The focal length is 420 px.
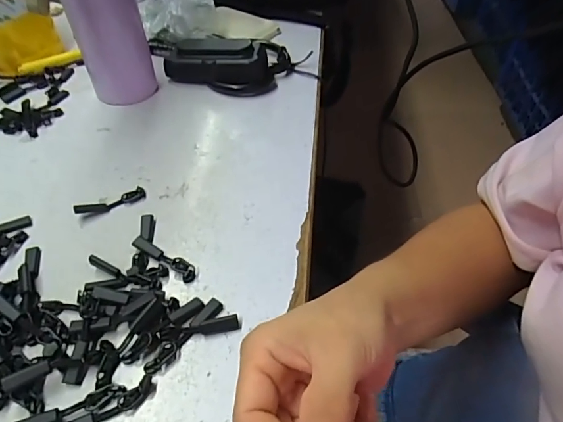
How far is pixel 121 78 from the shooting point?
42.8cm

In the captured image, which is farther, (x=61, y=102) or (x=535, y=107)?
(x=535, y=107)

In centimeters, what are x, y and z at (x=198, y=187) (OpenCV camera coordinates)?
(-6.9, -2.0, 34.8)

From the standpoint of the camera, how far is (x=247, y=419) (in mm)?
181

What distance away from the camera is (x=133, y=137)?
39.4 cm

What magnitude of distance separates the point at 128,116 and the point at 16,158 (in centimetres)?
10.6

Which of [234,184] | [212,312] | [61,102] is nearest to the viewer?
[212,312]

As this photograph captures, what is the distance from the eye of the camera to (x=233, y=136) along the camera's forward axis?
1.302 feet

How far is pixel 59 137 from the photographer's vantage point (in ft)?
1.279

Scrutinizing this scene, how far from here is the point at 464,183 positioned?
2.385 metres

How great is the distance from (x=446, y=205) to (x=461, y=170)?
226 millimetres

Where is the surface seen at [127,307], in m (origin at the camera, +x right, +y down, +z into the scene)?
(-0.099, 0.062, 0.268)

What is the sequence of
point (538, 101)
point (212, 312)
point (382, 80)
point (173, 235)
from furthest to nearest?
1. point (538, 101)
2. point (382, 80)
3. point (173, 235)
4. point (212, 312)

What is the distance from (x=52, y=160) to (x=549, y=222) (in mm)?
393

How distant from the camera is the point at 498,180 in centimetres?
33.2

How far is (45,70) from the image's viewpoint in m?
0.460

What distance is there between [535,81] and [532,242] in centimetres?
142.8

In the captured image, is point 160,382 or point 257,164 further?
point 257,164

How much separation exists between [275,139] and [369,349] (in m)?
0.249

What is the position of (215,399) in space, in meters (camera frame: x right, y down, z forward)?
(-0.038, 0.108, 0.237)

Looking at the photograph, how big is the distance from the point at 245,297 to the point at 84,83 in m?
0.325

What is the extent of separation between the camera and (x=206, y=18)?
19.58 inches

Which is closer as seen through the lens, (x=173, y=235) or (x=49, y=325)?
(x=49, y=325)
